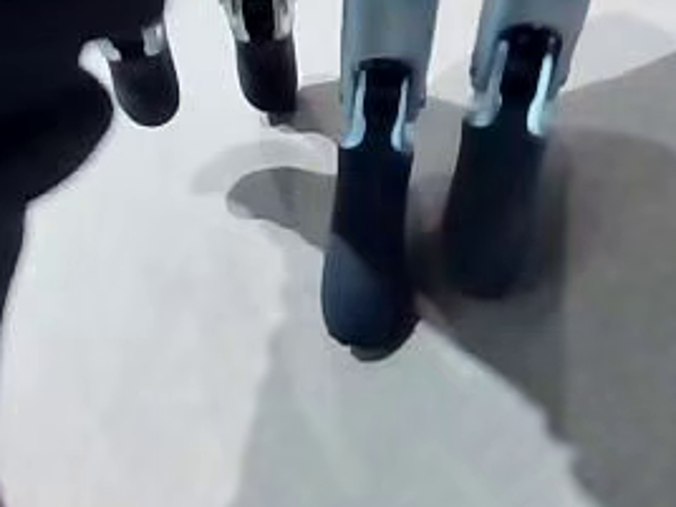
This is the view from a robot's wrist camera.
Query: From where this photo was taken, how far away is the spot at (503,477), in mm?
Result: In camera coordinates, the spot at (503,477) has a depth of 117 millimetres.
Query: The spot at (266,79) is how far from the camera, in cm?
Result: Looking through the camera, the spot at (266,79) is about 15.9 centimetres away.
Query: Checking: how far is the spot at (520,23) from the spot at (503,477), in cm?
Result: Going straight from the spot at (520,23) to the spot at (503,477) covers 6.4 centimetres.
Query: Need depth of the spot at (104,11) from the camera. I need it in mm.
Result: The range from the camera to the spot at (104,11) is 62 millimetres.
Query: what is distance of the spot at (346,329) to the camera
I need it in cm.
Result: The spot at (346,329) lies at roughly 13.1 centimetres from the camera.
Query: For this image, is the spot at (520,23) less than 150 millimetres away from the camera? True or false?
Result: true
